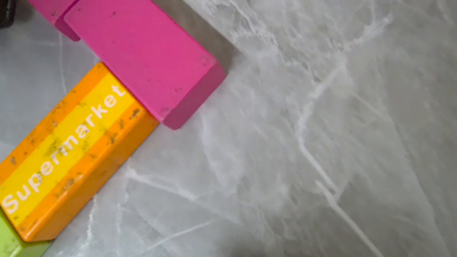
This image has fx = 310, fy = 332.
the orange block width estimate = 0.031 metres.
